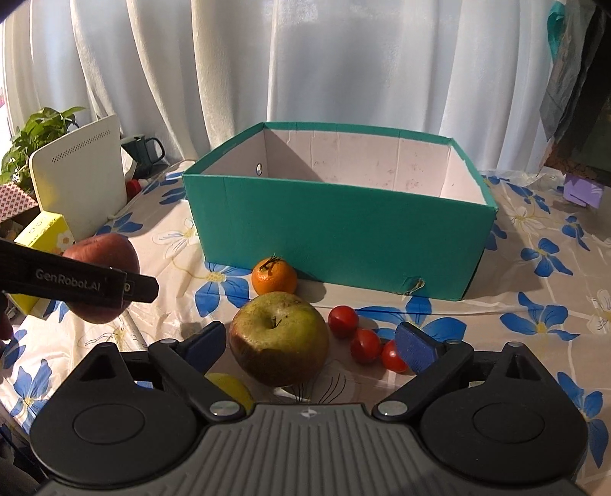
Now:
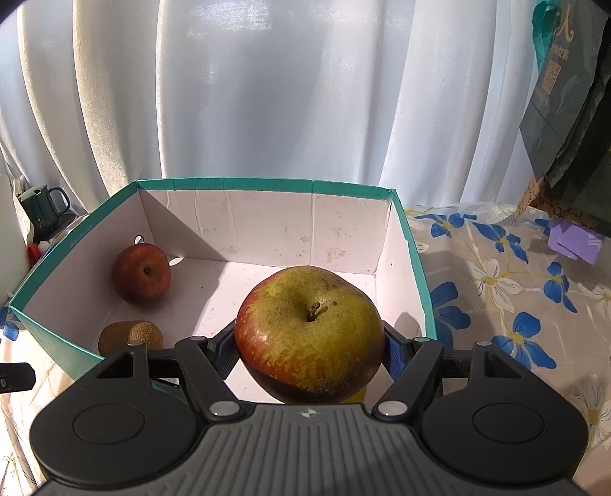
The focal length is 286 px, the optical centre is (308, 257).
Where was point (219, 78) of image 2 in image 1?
[320, 59]
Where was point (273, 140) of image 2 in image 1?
[357, 110]
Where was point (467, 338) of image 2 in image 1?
[505, 245]
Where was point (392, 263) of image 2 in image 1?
[453, 182]
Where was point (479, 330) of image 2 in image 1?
[513, 241]
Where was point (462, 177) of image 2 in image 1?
[497, 148]
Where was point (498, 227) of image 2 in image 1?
[526, 190]
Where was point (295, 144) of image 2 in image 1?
[374, 113]
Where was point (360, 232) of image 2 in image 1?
[429, 167]
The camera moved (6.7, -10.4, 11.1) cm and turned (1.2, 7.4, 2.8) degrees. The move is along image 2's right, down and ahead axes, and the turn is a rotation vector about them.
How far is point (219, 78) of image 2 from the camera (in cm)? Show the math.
Same point in image 1: (320, 59)
Lens distortion: too large to triangulate
Estimated depth: about 30.7 cm
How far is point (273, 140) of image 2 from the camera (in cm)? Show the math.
Same point in image 1: (357, 110)
Lens distortion: too large to triangulate
Estimated depth: about 38.3 cm
